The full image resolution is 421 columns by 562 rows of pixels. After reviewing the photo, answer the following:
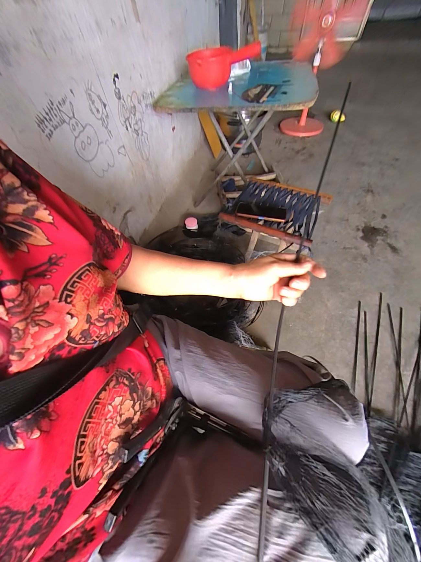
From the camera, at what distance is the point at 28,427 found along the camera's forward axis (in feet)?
0.49

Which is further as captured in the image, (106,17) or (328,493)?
(106,17)

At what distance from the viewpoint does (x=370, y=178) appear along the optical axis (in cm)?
123.9

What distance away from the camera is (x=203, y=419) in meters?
0.37

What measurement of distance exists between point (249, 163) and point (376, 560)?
5.298 ft

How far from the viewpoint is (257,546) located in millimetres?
225

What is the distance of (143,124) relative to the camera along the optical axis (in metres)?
0.78

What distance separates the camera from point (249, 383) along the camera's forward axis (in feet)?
1.04

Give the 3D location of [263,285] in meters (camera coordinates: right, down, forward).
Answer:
(0.080, 0.006, 0.321)

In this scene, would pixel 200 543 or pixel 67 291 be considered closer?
pixel 67 291

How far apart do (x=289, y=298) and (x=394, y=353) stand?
2.085 ft

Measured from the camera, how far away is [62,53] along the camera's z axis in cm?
46.3

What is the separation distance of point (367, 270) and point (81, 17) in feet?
3.86

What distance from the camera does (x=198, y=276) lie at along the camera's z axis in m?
0.34

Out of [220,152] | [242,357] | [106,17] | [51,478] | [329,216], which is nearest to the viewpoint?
[51,478]

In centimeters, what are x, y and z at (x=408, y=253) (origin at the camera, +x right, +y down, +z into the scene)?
(86.7, -11.9, 92.0)

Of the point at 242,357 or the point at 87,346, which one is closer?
the point at 87,346

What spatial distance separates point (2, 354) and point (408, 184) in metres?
1.74

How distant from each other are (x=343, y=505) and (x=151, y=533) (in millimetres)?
223

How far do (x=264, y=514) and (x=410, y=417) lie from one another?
61.7 centimetres

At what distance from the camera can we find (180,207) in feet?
3.71

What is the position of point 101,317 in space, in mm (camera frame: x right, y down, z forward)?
(-111, 37, 213)

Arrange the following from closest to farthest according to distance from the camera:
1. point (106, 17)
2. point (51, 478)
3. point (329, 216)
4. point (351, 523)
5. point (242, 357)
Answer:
point (51, 478)
point (351, 523)
point (242, 357)
point (106, 17)
point (329, 216)
